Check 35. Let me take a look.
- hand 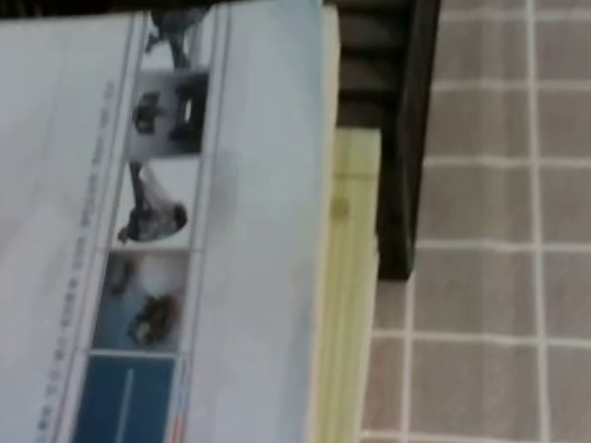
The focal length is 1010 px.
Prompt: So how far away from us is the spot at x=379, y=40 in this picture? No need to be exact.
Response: 45cm

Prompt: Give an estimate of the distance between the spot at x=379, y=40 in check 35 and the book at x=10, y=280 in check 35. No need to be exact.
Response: 24cm

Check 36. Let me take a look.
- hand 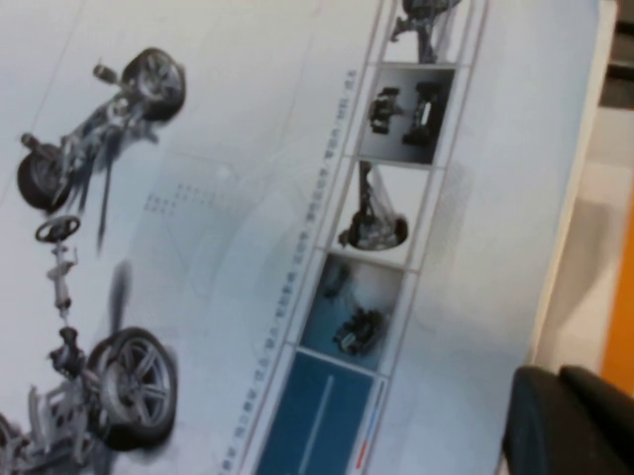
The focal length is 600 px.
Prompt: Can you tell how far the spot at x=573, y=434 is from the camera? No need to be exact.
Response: 9cm

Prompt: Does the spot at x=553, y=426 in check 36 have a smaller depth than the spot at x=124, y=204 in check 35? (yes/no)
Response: Yes

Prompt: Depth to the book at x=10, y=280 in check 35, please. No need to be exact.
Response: 26cm

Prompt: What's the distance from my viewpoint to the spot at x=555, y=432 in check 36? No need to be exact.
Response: 9cm

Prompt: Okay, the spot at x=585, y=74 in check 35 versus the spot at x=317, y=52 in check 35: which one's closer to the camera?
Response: The spot at x=317, y=52 in check 35

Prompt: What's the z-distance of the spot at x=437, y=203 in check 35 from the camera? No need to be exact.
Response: 41cm

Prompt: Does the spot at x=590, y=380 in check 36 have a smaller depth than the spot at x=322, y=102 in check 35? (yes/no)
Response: Yes

